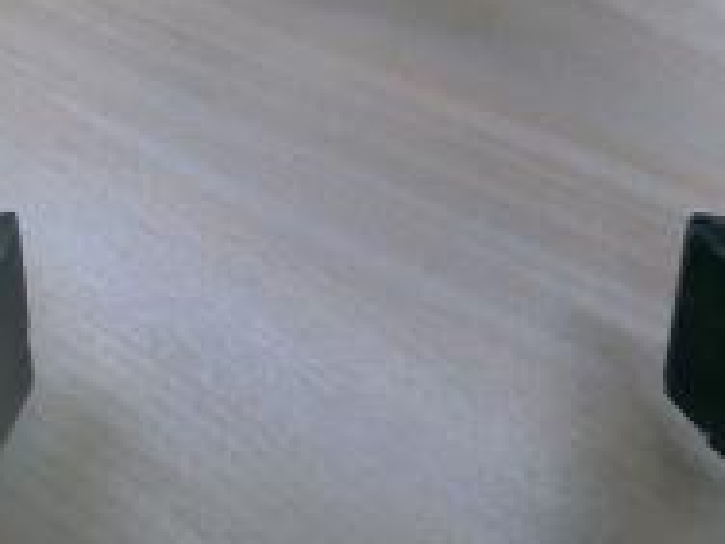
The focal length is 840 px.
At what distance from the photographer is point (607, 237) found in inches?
5.05

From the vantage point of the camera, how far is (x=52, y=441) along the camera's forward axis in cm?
11.2

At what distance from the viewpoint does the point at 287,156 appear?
0.429 ft

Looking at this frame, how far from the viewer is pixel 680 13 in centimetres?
14.6

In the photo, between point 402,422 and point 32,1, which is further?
point 32,1

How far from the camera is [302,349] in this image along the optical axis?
4.67 inches

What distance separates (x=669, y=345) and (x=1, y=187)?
0.100 metres

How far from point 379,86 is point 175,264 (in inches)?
1.76

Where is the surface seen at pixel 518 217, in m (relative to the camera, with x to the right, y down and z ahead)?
(0.023, -0.008, 0.129)

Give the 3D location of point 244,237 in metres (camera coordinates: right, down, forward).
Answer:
(-0.018, -0.005, 0.125)

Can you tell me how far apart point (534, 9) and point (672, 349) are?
63 mm

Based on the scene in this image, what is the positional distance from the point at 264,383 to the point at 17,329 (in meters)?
0.037

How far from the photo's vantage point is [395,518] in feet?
0.363

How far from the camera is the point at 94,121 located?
131 mm

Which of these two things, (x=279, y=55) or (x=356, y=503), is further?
(x=279, y=55)

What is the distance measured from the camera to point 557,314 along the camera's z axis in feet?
0.403

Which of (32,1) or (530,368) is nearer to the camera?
(530,368)

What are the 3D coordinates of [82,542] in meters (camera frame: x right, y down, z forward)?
(-0.036, 0.034, 0.107)

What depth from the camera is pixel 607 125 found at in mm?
136
